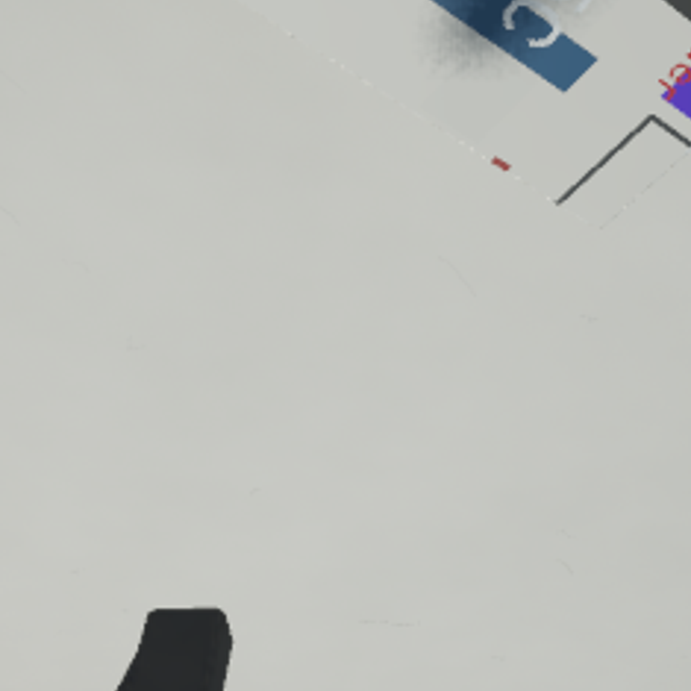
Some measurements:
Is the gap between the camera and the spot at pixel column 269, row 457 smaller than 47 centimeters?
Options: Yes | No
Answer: Yes
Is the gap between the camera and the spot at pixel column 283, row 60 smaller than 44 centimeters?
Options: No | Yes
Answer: Yes
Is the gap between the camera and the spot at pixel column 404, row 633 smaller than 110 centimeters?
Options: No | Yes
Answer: Yes
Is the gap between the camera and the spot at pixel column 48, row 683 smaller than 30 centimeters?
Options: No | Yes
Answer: No
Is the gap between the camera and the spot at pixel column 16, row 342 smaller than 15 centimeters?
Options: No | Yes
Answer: No
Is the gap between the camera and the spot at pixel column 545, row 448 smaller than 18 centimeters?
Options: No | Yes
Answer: No
